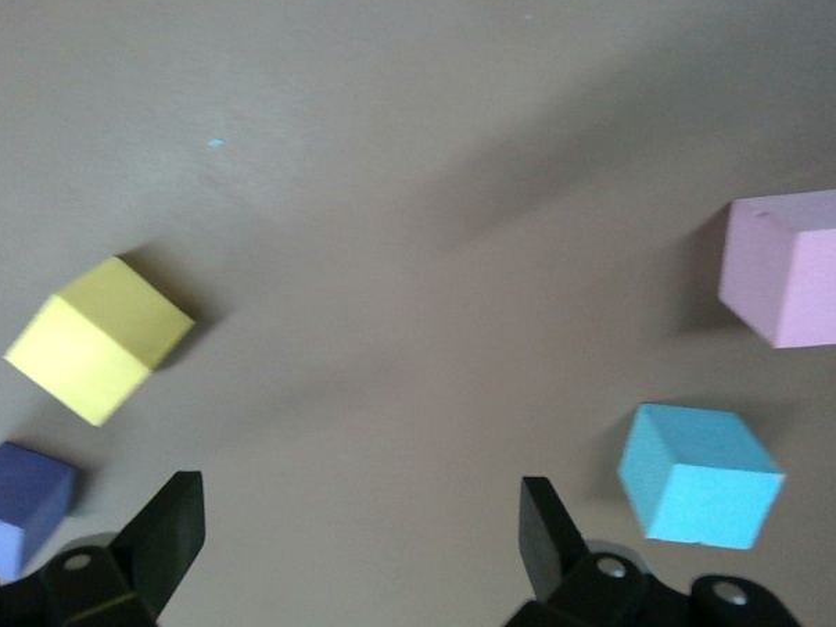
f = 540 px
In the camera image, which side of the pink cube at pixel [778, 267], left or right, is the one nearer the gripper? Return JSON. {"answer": "left"}
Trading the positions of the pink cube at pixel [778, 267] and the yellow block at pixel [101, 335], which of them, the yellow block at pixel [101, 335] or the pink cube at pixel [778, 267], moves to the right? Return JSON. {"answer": "the yellow block"}
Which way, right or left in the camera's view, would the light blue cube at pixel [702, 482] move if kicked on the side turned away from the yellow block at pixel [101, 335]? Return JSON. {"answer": "left"}
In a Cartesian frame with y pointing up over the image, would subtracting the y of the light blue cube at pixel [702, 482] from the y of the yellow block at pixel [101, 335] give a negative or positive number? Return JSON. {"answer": "positive"}
